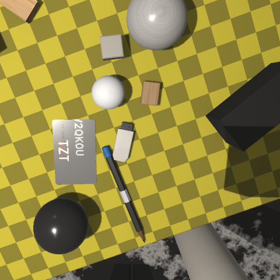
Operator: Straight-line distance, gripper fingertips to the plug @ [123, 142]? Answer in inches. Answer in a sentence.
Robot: The Euclidean distance from the gripper fingertips to the plug @ [123, 142] is 10.1 in.
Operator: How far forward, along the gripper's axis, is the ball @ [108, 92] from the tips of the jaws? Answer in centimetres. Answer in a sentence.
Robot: The ball @ [108, 92] lies ahead of the gripper tips, along the gripper axis, by 22.8 cm.
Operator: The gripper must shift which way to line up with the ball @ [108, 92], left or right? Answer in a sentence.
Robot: With respect to the fingers, the ball @ [108, 92] is located on the left.
